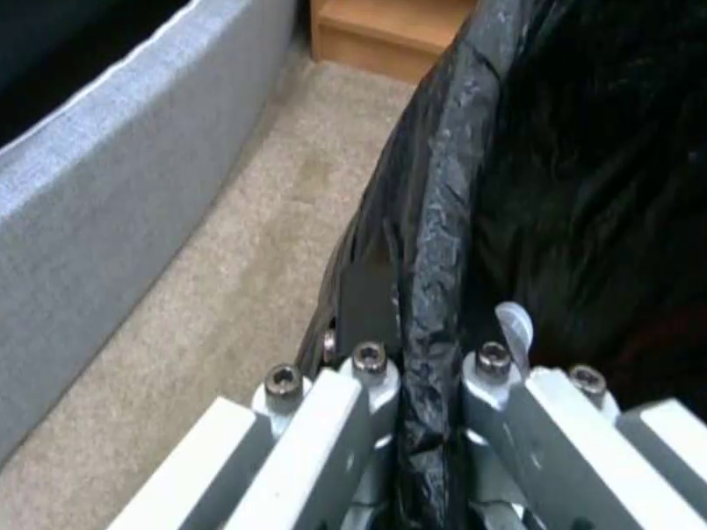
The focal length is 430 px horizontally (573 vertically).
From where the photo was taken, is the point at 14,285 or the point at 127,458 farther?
the point at 127,458

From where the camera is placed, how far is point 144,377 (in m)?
0.444

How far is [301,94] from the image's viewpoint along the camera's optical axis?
27.82 inches

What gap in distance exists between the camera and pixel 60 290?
382mm

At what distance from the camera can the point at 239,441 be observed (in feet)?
0.251

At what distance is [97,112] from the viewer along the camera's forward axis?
37.8 centimetres

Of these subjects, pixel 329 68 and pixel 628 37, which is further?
pixel 329 68

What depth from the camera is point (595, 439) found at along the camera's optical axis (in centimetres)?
7.1

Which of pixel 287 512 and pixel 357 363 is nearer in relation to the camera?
pixel 287 512

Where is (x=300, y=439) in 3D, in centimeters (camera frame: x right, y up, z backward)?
(-0.9, -2.3, -7.5)

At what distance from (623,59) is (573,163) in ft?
0.131

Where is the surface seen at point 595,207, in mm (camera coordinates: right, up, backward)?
(117, 21, -203)

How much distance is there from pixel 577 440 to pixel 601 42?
0.134 meters

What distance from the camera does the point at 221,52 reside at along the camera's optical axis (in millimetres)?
493

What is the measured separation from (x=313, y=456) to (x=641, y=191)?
19.3 centimetres

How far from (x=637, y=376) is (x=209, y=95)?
0.453 m

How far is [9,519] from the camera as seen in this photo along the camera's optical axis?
0.374m
